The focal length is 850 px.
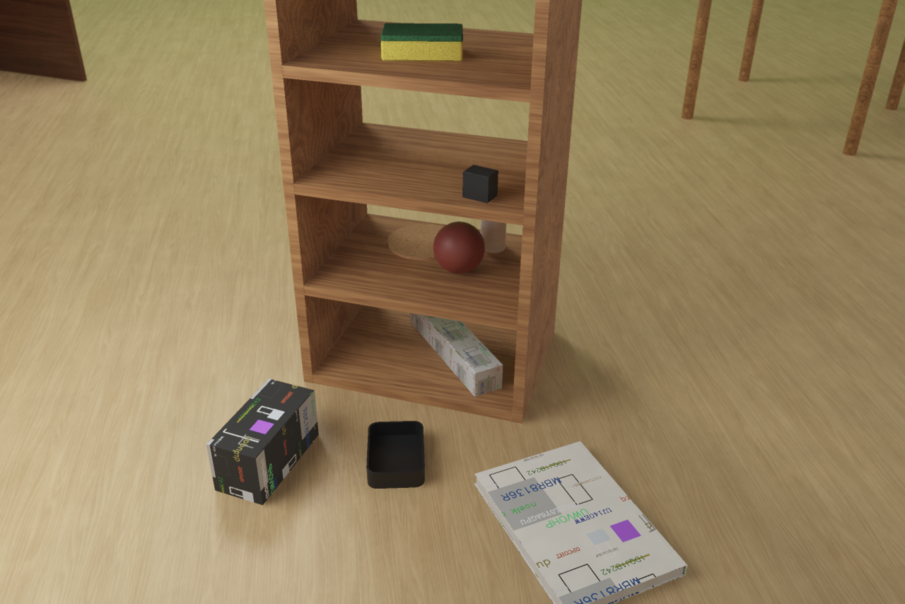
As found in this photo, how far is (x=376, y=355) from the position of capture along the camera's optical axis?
3.882ft

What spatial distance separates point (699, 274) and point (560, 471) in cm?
56.7

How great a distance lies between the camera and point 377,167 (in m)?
1.041

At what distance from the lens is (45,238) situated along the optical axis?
1503mm

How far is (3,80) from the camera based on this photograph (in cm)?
227.9

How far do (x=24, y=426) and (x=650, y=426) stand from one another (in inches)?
31.07

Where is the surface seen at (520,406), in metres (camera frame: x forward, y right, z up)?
(1.068, 0.085, -0.131)

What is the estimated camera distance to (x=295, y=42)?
94.5 centimetres

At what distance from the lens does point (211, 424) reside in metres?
1.076

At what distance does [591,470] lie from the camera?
0.985 meters

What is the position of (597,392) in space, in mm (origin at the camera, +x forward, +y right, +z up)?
(1138, 195, -121)

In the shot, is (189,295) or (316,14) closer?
(316,14)

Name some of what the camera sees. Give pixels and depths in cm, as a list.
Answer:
- box (263,440): 94.2 cm
- block (480,183): 94.6 cm

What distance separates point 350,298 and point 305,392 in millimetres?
129

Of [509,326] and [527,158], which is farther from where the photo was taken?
[509,326]

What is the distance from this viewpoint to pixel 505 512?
928 mm

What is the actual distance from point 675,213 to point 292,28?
0.910 m

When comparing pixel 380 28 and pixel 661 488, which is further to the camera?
pixel 380 28
